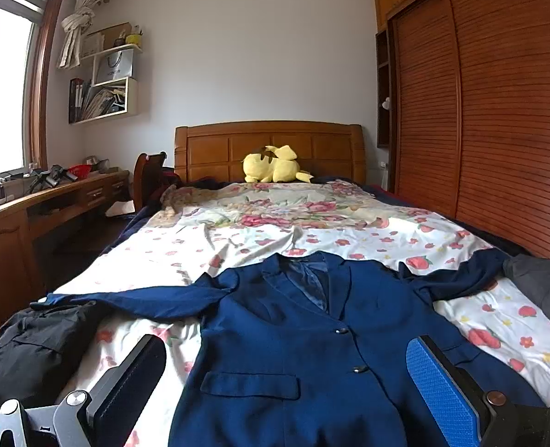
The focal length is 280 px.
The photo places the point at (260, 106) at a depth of 209 centimetres.
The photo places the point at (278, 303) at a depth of 46 centimetres.
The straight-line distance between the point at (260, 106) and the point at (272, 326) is 200 centimetres.
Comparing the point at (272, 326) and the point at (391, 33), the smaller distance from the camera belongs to the point at (272, 326).
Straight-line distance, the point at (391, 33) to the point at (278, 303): 187 centimetres.
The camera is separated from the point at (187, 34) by 196 centimetres.
